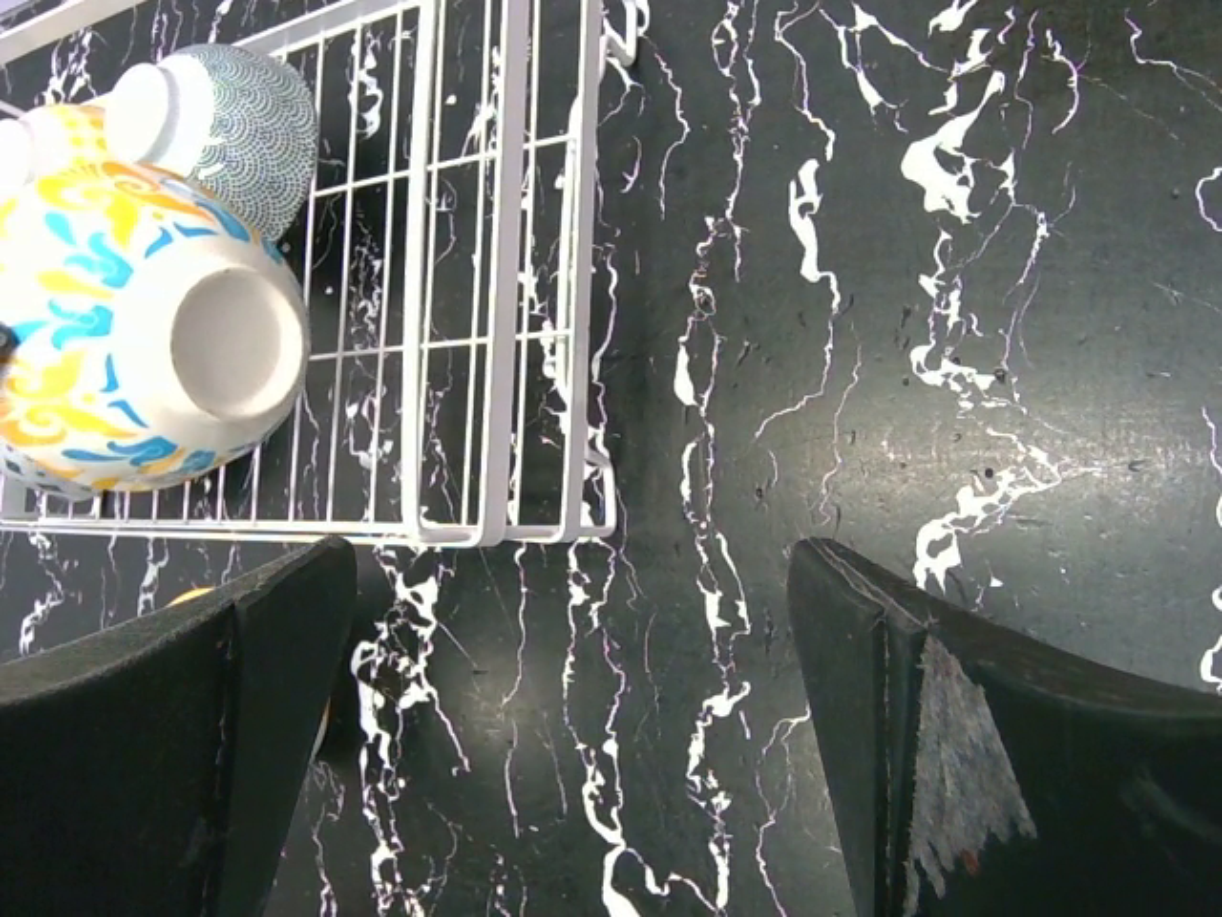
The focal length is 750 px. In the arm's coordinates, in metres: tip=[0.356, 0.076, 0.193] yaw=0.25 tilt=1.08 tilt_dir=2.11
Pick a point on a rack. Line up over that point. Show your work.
Rack: at (440, 247)
Spot straight below the gripper: (785, 555)
Offset right in the image: about -0.175 m
Offset up in the image: about 0.162 m
Image right, in the arm's axes = (cos(yaw), sin(yaw)) = (cos(0.25), sin(0.25)) = (0.969, 0.247)
Image up, in the arm's axes = (-sin(yaw), cos(yaw)) = (-0.247, 0.969)
Move = offset right * image right + offset up * image up = -0.175 * (0.969, 0.247) + 0.162 * (-0.247, 0.969) = (-0.210, 0.114) m
Goal = tip + move = (0.356, 0.076) + (-0.210, 0.114) = (0.146, 0.190) m
Distance to move = sqrt((-0.210)^2 + 0.114^2) = 0.239 m
Lined up before the move (within 0.02 m)? 0.239 >= 0.02, so no
